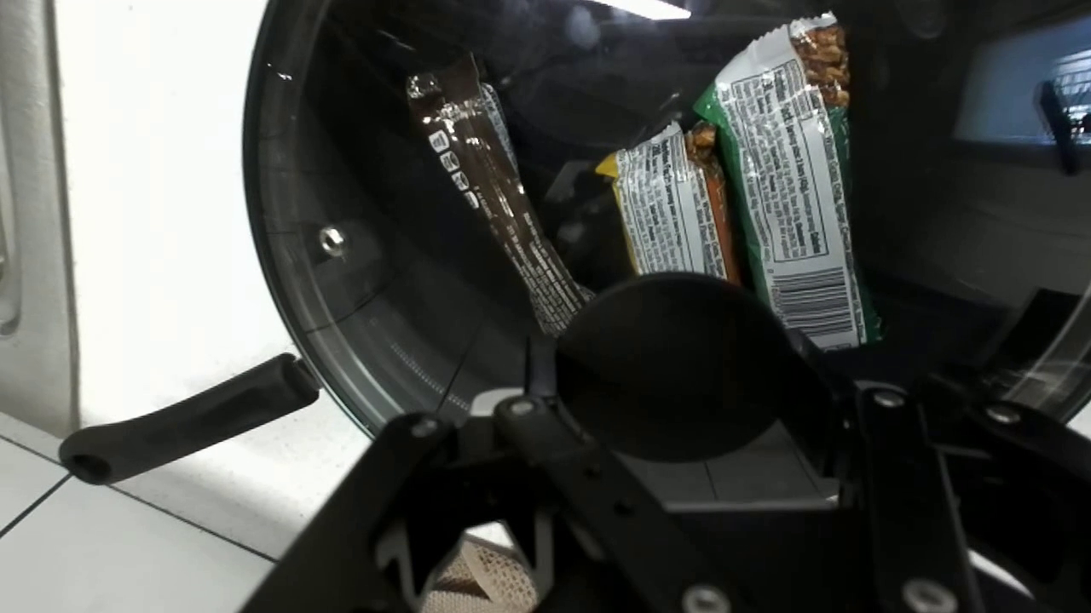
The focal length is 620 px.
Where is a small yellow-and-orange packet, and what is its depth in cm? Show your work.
Pixel: (669, 204)
Edge pixels: (622, 219), (726, 200)
Apparent size = √((726 - 622)² + (219 - 200)²) = 106 px
Real size ≈ 3.9 cm
Depth = focal length · real size / apparent size = 620 · 3.9 / 106 = 22.8 cm
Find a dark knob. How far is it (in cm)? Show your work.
Pixel: (673, 367)
Edge pixels: (633, 280), (724, 453)
Apparent size = √((724 - 633)² + (453 - 280)²) = 195 px
Real size ≈ 5.1 cm
Depth = focal length · real size / apparent size = 620 · 5.1 / 195 = 16.2 cm
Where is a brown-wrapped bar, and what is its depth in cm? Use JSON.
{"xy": [503, 187], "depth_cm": 24.5}
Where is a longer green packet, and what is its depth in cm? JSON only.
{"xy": [793, 187], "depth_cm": 22.0}
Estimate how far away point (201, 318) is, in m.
0.367
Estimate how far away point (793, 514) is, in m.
0.092
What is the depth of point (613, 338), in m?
0.155
